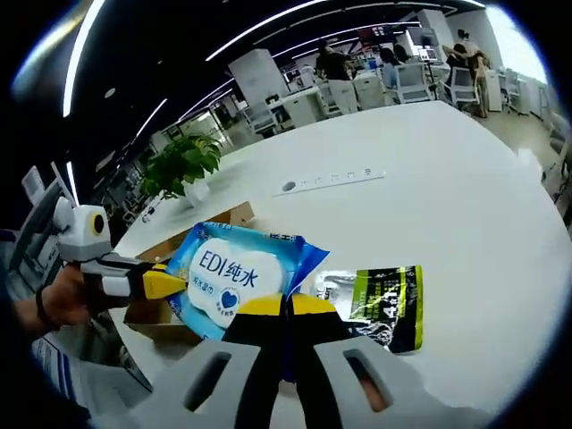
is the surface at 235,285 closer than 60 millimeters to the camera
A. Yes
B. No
B
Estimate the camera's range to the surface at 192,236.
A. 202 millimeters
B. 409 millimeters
A
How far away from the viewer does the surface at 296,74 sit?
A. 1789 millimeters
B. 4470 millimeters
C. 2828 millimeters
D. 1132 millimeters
B
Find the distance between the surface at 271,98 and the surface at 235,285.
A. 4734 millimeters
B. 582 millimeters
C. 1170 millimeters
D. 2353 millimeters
A
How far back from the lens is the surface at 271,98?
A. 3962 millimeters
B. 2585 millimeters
A
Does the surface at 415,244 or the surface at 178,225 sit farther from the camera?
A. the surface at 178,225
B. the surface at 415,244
A
